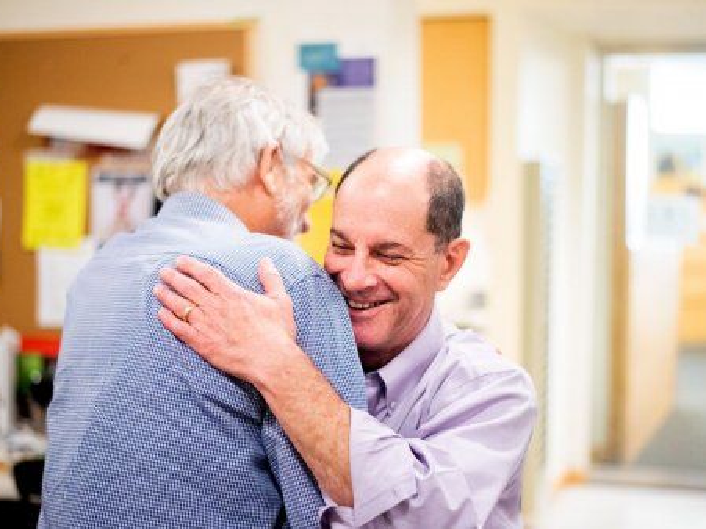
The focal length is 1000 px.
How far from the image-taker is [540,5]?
4674 mm

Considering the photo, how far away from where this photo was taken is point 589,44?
5.45 meters

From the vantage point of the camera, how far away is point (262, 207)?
158cm

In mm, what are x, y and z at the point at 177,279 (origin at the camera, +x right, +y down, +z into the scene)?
(-236, 20, 1344)

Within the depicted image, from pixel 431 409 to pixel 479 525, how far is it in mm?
214

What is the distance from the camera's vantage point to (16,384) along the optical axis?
3102 mm

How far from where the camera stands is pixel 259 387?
1.29 m

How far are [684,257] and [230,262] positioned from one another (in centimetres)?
499

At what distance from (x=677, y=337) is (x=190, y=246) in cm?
517

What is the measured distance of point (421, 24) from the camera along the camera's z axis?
16.1 feet

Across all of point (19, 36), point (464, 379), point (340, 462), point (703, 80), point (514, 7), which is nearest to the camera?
point (340, 462)

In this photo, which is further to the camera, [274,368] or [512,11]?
[512,11]

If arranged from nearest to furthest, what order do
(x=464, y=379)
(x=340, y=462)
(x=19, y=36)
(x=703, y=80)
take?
(x=340, y=462), (x=464, y=379), (x=19, y=36), (x=703, y=80)

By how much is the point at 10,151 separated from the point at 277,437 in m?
2.22

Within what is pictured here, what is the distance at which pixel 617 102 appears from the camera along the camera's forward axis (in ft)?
18.4

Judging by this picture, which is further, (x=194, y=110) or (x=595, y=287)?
(x=595, y=287)

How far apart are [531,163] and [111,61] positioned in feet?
7.08

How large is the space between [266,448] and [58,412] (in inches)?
12.6

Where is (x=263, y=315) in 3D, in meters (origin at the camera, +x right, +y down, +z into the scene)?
(-0.12, 0.07, 1.31)

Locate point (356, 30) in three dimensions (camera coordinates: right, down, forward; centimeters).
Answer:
(1, -65, 280)

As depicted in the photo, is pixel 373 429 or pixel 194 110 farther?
pixel 194 110

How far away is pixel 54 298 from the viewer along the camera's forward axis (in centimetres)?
315

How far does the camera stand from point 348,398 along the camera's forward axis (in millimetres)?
1333
